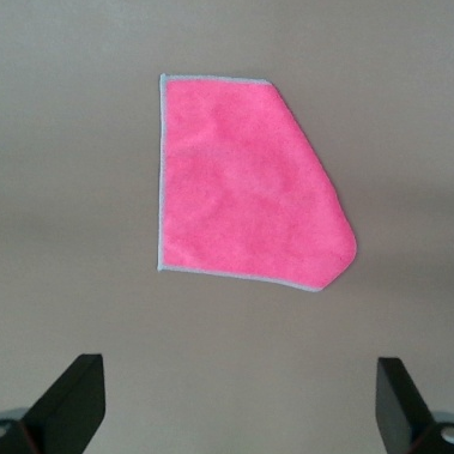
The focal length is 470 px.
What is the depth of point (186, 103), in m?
0.516
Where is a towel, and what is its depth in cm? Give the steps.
Pixel: (250, 209)
Edge pixels: (257, 280), (259, 81)
Apparent span = sqrt((259 - 257)^2 + (280 - 81)^2) = 199 px
Physical span: about 23.5 cm
Distance = focal length * physical span / apparent span = 470 * 23.5 / 199 = 55.5 cm
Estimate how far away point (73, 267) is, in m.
0.568
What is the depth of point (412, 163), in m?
0.526
